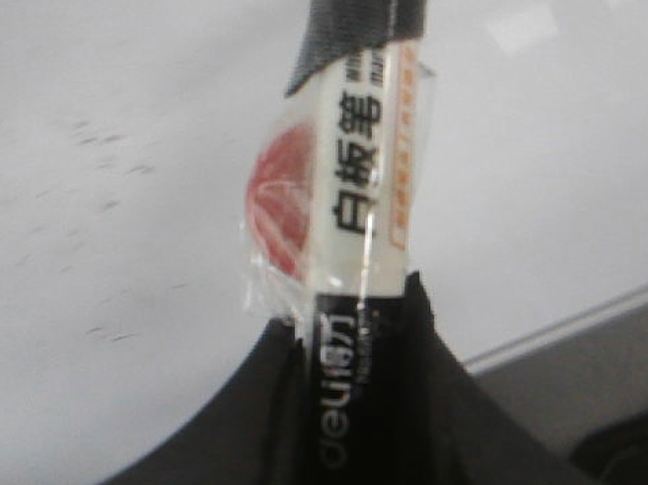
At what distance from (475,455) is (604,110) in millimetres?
241

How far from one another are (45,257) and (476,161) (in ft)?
0.606

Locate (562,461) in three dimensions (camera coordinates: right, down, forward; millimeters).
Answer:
(28, 25, 78)

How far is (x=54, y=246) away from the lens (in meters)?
0.274

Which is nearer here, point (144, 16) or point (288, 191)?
point (288, 191)

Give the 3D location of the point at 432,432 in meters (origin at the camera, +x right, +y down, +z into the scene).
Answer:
(0.014, 0.024, 0.085)

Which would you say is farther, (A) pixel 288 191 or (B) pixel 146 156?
(B) pixel 146 156

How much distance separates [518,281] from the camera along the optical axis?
355 millimetres

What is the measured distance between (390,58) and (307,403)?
2.18 inches

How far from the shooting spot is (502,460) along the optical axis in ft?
0.249

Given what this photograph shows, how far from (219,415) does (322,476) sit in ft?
0.087

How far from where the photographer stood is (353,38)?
101 mm

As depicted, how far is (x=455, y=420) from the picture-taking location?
0.085 m

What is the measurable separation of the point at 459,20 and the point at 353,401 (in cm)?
17.2

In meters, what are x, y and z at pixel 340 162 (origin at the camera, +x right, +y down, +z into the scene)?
(0.003, -0.012, 0.103)

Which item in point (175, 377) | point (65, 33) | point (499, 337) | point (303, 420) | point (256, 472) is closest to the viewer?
point (256, 472)

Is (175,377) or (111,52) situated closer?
(111,52)

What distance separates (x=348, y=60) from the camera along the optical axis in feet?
0.334

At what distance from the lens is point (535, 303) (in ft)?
1.222

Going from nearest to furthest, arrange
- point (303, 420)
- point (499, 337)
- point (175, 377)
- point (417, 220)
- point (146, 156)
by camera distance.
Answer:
point (303, 420) < point (146, 156) < point (417, 220) < point (175, 377) < point (499, 337)

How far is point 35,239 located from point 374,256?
0.675 ft

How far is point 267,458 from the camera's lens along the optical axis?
0.251 ft

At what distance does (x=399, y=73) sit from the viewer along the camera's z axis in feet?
0.337
